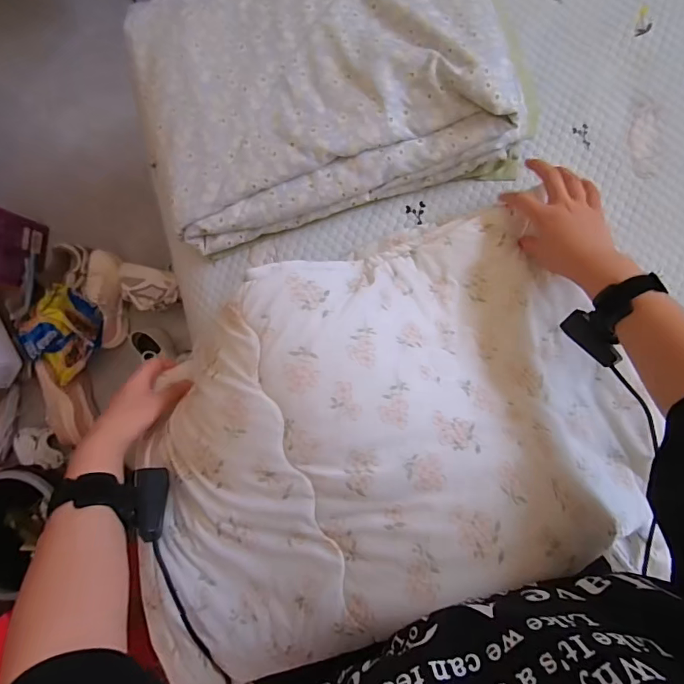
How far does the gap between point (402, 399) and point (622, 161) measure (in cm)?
46.1

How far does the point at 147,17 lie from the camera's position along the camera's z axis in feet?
1.993

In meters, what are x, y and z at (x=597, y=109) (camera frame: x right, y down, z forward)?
(0.355, -0.320, 0.571)

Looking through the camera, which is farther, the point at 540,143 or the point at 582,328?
the point at 540,143

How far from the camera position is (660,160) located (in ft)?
1.794

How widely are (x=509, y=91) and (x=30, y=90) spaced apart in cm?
142.2

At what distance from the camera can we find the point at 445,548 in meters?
0.389

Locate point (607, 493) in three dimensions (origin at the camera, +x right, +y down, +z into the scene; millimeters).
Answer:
(292, 167, 442)

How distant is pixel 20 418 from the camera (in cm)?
119.6

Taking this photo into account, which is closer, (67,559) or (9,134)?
(67,559)

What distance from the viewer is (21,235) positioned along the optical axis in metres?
1.161

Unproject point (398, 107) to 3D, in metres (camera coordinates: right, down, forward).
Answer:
(0.073, -0.288, 0.533)

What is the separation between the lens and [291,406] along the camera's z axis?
429mm

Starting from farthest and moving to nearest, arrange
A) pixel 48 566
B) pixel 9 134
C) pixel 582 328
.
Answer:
pixel 9 134, pixel 582 328, pixel 48 566

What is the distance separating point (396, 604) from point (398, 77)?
0.583 meters

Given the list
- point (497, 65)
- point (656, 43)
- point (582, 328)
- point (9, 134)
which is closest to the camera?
point (582, 328)

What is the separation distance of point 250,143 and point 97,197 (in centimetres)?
89.2

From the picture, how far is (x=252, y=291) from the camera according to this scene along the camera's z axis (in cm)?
46.8

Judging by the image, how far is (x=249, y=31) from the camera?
57.1cm

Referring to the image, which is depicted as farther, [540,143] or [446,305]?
[540,143]

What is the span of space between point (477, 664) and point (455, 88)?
0.568 meters

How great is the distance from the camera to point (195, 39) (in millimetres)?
586

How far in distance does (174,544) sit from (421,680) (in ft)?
1.022
